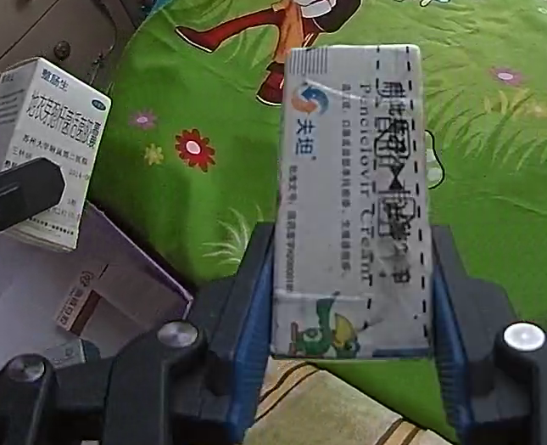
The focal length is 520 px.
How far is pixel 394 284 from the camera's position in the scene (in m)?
0.10

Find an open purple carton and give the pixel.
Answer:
(125, 261)

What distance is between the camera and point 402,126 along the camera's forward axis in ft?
0.35

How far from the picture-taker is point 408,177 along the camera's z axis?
4.08 inches

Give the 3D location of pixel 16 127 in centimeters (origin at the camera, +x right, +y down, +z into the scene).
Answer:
(-9.8, -3.0, 17.8)

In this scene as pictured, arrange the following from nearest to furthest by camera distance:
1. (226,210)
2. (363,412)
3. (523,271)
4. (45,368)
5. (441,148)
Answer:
(45,368) < (363,412) < (523,271) < (441,148) < (226,210)

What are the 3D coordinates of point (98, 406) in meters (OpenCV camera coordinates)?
(-0.027, 0.029, 0.075)

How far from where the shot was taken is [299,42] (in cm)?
43.5

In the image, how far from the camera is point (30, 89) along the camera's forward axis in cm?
18.1

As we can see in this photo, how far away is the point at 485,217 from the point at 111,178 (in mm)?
280

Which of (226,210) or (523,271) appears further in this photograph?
(226,210)

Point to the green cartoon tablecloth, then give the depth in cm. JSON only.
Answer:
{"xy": [516, 167], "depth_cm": 31.0}

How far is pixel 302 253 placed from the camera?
0.350ft

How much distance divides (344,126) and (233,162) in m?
0.28

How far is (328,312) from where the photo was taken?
4.00 inches

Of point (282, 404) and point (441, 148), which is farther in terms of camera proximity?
point (441, 148)

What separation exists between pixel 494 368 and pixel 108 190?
377mm

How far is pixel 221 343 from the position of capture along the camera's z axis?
0.08 metres

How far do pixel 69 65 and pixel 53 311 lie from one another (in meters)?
0.40
